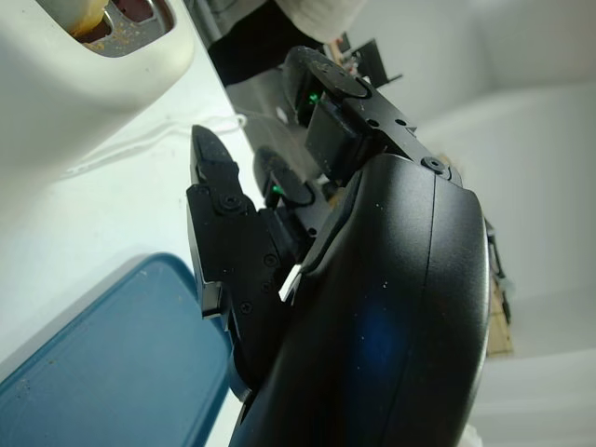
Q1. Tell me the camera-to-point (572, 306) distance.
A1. 2.72 m

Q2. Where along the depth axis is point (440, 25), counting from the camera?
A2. 2.70 m

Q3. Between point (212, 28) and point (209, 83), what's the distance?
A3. 1.88 m

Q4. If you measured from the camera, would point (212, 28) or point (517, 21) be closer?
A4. Point (212, 28)

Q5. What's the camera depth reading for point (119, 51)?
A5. 0.11 m

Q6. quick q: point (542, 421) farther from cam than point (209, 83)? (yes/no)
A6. Yes

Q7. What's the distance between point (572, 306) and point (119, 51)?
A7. 4.03 m

